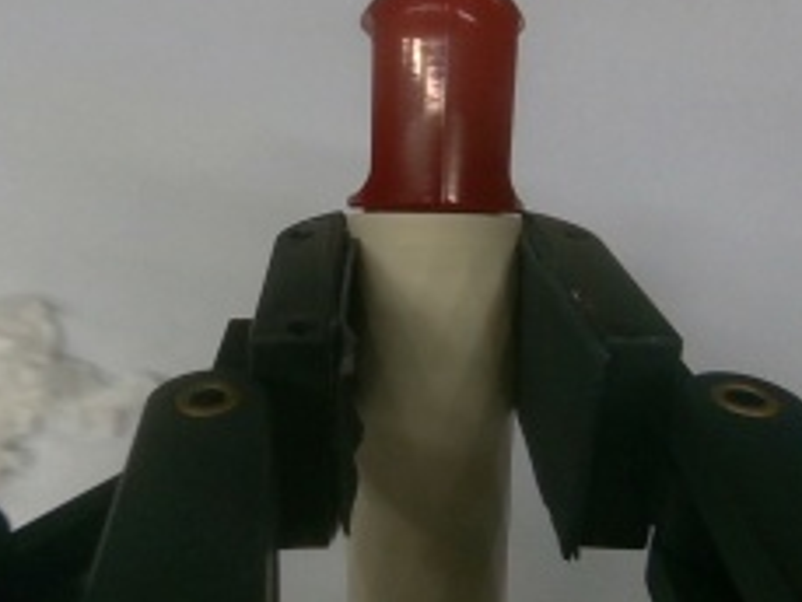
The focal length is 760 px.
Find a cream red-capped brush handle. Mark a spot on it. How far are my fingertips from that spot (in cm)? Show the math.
Where the fingertips would meet: at (415, 299), depth ≈ 11.2 cm
Cream red-capped brush handle: at (432, 138), depth ≈ 9.3 cm
Ahead = object depth - fingertip depth = 9.3 - 11.2 = -1.9 cm
Right of the fingertips ≈ 0.1 cm
Down from the fingertips ≈ -2.1 cm
Straight-line distance = sqrt(ahead^2 + right^2 + down^2) = sqrt((-1.9)^2 + 0.1^2 + (-2.1)^2) = 2.8 cm
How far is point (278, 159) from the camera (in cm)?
23.7
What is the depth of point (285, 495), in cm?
8.0
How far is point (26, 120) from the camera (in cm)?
25.3
